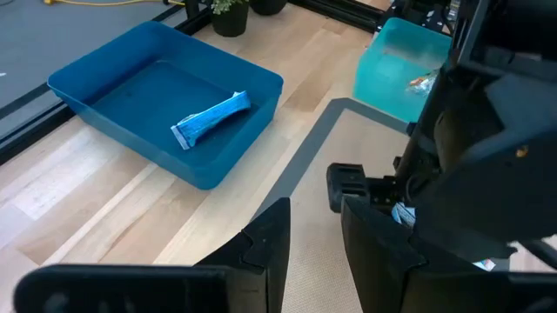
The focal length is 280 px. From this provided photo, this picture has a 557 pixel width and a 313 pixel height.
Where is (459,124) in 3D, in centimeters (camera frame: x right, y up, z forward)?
(9.6, 1.9, 15.0)

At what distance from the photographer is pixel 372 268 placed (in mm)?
75

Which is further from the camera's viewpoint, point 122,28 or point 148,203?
point 122,28

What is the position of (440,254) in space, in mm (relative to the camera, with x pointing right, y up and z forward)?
(36, -21, 63)

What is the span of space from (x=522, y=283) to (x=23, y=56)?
95.44 inches

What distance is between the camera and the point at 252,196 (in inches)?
14.12

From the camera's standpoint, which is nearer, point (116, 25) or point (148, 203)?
point (148, 203)

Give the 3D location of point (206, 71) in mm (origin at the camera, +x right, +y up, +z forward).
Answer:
(-121, 143, 457)

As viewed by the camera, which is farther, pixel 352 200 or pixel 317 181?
pixel 317 181

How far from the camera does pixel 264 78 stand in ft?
1.33

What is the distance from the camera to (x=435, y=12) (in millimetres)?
552

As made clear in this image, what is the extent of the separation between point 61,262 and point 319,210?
11.43 inches

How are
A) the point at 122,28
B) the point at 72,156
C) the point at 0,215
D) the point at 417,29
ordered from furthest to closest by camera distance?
the point at 122,28 > the point at 417,29 > the point at 72,156 > the point at 0,215

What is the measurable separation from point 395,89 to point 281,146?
0.20 metres

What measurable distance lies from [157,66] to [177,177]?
230 mm

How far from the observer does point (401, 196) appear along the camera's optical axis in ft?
0.85

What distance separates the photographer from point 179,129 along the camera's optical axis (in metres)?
0.37

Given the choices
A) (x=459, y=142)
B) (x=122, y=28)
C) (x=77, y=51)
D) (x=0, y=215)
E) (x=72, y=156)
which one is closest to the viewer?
(x=459, y=142)

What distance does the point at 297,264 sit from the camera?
31.4 centimetres

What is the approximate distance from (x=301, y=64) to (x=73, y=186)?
404 mm

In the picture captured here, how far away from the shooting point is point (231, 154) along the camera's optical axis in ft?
1.13

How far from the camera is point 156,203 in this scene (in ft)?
1.12

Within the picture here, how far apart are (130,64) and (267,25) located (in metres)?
0.29
